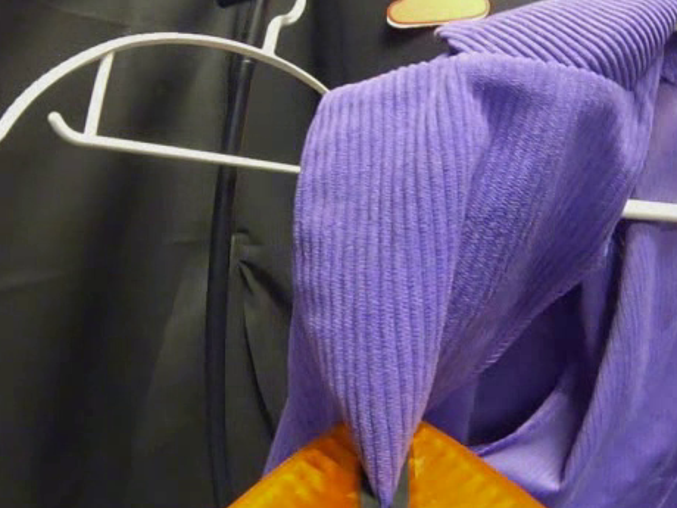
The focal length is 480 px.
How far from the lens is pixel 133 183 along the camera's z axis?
62.4 centimetres

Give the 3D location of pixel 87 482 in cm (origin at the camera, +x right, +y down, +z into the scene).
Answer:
(-37.2, 39.0, 54.2)

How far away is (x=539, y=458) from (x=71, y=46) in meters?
0.634

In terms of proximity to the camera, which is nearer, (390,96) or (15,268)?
(390,96)

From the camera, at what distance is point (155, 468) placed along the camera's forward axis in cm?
68.0

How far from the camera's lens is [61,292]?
20.05 inches

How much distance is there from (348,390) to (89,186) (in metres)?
0.557

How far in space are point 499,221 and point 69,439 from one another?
2.118ft

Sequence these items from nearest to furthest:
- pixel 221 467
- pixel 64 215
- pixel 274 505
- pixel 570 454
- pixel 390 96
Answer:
pixel 274 505
pixel 390 96
pixel 570 454
pixel 221 467
pixel 64 215

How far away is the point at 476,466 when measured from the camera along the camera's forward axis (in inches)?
4.16

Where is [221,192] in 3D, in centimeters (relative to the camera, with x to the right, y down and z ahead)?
(-9.5, -5.4, 36.7)

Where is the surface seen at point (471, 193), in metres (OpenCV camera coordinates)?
(0.033, -0.017, 0.112)

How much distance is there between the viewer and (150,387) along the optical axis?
0.686m

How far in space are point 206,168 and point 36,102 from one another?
386mm

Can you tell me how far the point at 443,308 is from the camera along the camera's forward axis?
0.108m

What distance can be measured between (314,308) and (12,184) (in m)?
0.481

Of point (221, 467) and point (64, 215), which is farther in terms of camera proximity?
point (64, 215)

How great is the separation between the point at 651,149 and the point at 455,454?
0.520 feet

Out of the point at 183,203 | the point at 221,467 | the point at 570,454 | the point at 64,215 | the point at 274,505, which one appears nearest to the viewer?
the point at 274,505

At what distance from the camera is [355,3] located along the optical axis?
0.719 meters

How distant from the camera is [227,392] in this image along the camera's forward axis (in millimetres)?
838

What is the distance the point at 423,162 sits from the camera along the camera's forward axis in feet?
0.352

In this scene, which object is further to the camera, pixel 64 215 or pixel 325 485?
pixel 64 215
